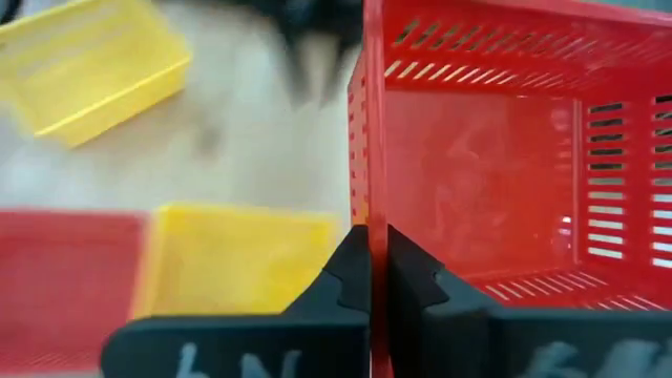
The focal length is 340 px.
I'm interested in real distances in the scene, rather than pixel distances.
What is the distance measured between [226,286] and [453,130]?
0.249 m

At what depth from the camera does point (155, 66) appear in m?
0.380

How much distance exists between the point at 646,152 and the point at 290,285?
0.294m

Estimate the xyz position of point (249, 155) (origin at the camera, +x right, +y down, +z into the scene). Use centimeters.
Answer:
(-9.6, -3.7, 38.0)

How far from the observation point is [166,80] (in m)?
0.351

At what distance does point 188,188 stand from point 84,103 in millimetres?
139

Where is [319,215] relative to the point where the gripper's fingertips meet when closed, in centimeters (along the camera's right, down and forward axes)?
(-2.8, 1.0, 26.5)

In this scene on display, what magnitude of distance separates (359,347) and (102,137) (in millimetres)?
399

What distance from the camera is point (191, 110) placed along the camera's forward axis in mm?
380

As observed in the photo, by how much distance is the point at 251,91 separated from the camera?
0.408 meters

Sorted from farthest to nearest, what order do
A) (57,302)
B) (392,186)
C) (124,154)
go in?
(124,154)
(57,302)
(392,186)

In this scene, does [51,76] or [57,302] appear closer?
[57,302]

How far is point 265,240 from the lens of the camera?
1.144ft

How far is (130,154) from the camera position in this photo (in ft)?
1.140

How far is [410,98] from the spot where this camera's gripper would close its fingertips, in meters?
0.114

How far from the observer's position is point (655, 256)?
0.666 feet

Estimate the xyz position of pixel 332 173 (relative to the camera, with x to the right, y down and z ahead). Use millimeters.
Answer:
(-4, -18, 399)

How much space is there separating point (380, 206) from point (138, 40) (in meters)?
0.418

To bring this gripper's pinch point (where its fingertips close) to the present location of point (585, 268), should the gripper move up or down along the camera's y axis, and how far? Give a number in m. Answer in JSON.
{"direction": "down", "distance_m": 0.032}

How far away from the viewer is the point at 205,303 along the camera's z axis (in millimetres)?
316

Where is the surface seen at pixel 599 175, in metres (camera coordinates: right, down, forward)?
(0.171, -0.009, 0.220)

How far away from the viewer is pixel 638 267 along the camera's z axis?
8.14 inches

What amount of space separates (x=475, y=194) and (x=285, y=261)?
209mm

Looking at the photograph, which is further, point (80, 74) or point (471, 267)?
point (80, 74)

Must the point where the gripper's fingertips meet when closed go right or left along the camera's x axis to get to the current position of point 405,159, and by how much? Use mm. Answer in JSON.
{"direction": "right", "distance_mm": 29}

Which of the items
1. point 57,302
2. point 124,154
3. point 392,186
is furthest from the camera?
point 124,154

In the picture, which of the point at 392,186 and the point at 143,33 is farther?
the point at 143,33
